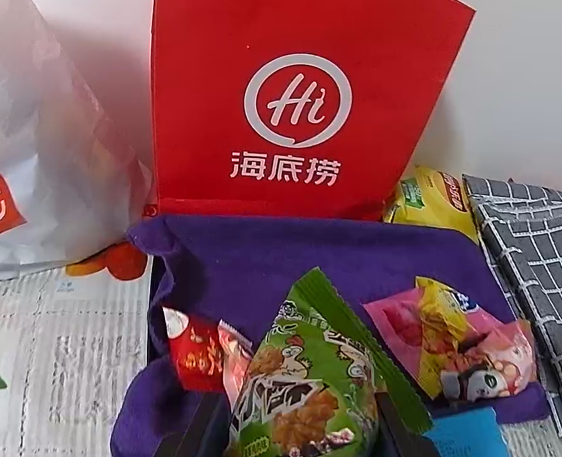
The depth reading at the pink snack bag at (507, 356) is 24.1 cm.
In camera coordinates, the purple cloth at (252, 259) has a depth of 36.3 cm.
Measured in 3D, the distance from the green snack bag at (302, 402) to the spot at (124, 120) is 37.9 cm.
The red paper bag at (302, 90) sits 28.6 cm from the camera.
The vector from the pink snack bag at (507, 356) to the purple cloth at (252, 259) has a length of 24.1 cm.
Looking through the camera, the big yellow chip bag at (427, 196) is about 42.7 cm away.
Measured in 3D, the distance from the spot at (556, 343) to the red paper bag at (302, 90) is 33.2 cm.
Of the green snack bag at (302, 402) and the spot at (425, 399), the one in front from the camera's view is the green snack bag at (302, 402).
